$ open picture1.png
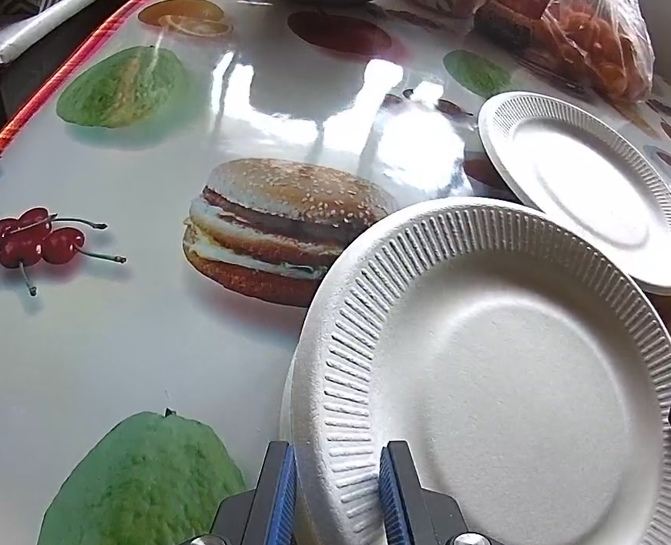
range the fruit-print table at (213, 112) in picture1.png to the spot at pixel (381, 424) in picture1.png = 7.2 inches
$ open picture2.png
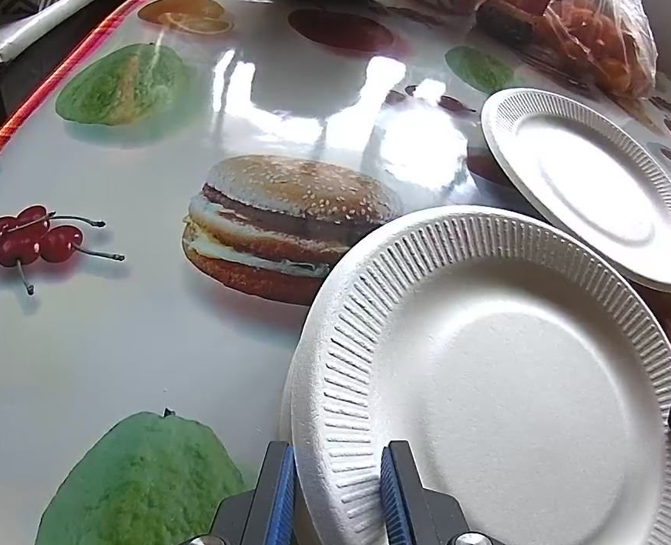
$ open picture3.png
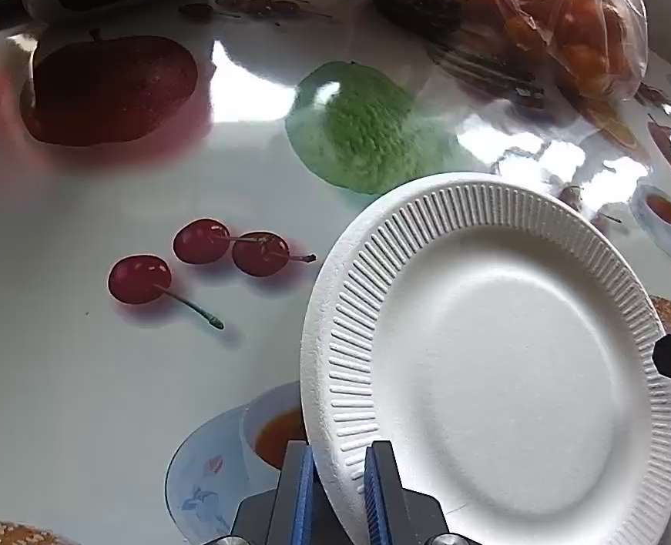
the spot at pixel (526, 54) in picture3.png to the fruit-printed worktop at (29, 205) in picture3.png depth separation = 5.8 inches
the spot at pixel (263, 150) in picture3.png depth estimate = 7.3 inches
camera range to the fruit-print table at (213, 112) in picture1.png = 9.3 inches
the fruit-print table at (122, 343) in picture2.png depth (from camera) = 5.8 inches
